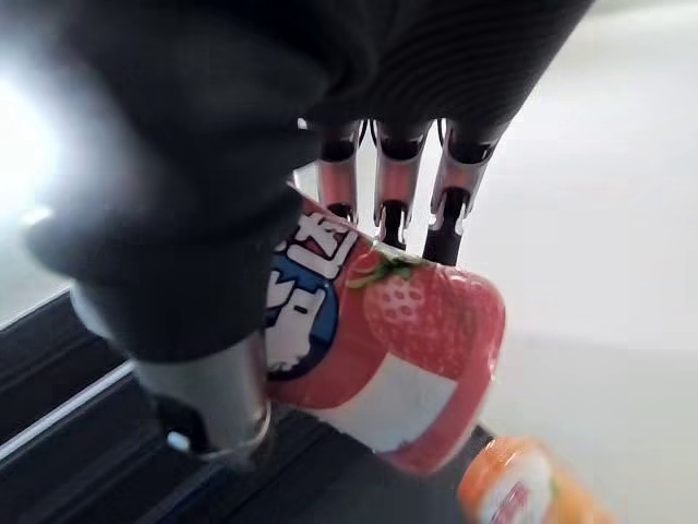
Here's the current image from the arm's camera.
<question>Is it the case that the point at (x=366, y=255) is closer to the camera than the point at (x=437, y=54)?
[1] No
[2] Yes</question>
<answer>1</answer>
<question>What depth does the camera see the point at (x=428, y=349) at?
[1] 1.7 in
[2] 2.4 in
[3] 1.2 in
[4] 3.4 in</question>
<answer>4</answer>
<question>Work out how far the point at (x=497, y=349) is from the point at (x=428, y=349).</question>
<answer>0.8 in</answer>
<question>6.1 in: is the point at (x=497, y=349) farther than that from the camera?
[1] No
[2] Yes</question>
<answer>1</answer>
